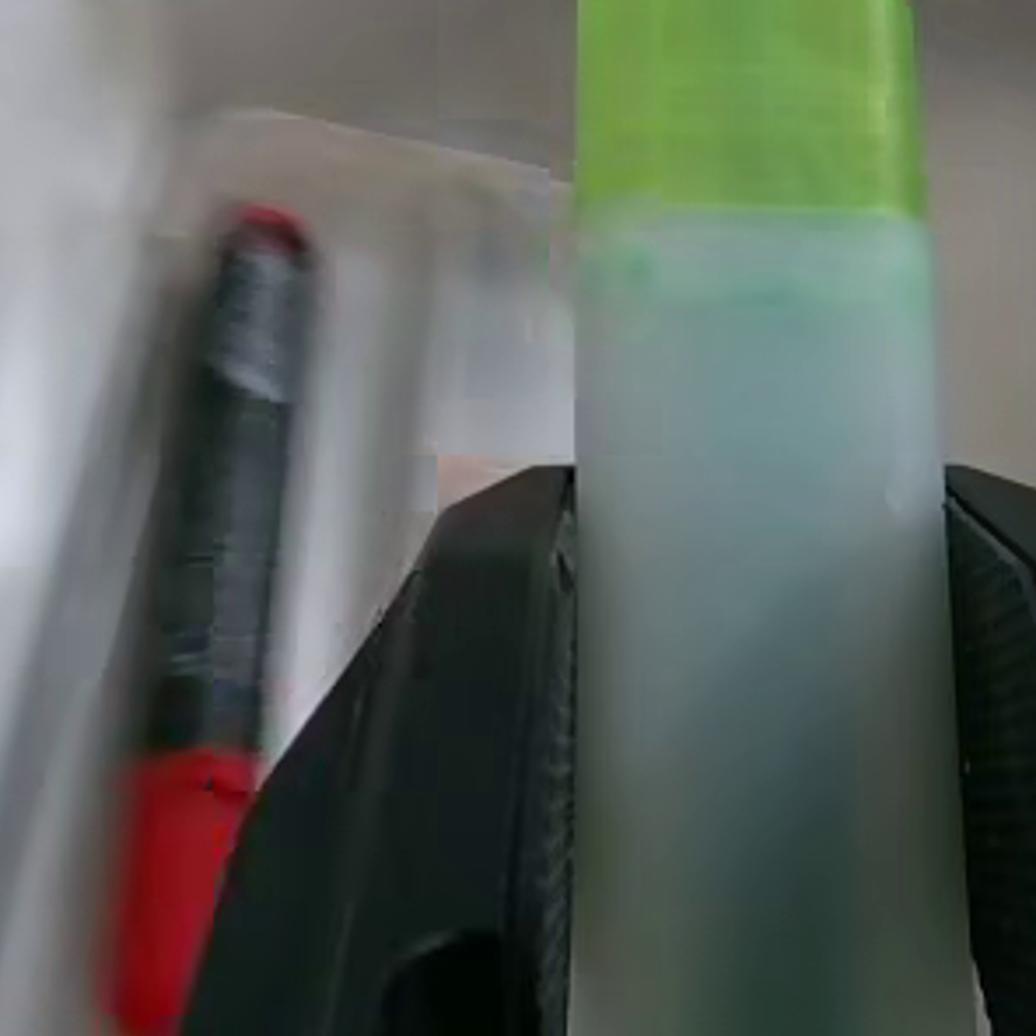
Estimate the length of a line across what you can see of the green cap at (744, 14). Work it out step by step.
Actual span ≈ 2.3 cm
Endpoints: (579, 14), (908, 14)
Span in pixels = 908 - 579 = 329 px
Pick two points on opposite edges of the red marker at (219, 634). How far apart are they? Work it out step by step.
Actual span ≈ 1.5 cm
Endpoints: (156, 627), (267, 640)
Span in pixels = √((267 - 156)² + (640 - 627)²) = 112 px
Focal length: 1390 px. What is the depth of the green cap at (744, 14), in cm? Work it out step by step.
Distance from the camera = focal length · actual span / span in pixels = 1390 · 2.3 / 329 = 9.7 cm
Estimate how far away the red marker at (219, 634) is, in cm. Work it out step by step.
Distance from the camera = focal length · actual span / span in pixels = 1390 · 1.5 / 112 = 18.6 cm
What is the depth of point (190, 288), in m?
0.227
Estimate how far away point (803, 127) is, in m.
0.092
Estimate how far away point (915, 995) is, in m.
0.079
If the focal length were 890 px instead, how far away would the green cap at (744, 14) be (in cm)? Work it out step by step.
Distance from the camera = focal length · actual span / span in pixels = 890 · 2.3 / 329 = 6.2 cm
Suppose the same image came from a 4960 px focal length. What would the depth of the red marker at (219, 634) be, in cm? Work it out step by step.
Distance from the camera = focal length · actual span / span in pixels = 4960 · 1.5 / 112 = 66.4 cm
